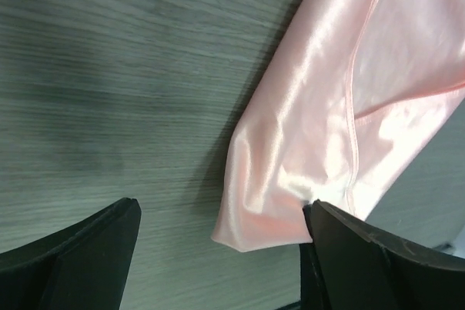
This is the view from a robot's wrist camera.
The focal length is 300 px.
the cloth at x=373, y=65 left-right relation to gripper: right
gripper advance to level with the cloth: 13.1 cm
